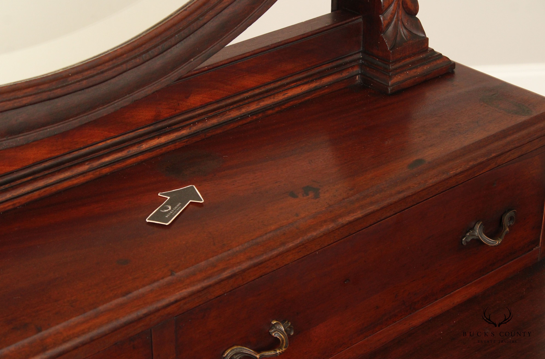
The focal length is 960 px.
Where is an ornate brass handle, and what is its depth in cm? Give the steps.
Position in the image: (480, 229)
Edges: (462, 243), (514, 220)
Apparent size = √((514 - 462)² + (243 - 220)²) = 57 px
True size ≈ 8.1 cm
Distance = focal length × true size / apparent size = 960 × 8.1 / 57 = 136.4 cm
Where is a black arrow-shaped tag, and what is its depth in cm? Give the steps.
Position in the image: (174, 204)
Edges: (146, 221), (196, 189)
Apparent size = √((196 - 146)² + (221 - 189)²) = 59 px
True size ≈ 7.6 cm
Distance = focal length × true size / apparent size = 960 × 7.6 / 59 = 123.7 cm
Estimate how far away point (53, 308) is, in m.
1.085
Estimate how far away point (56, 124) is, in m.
1.247
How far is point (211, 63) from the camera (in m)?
1.347
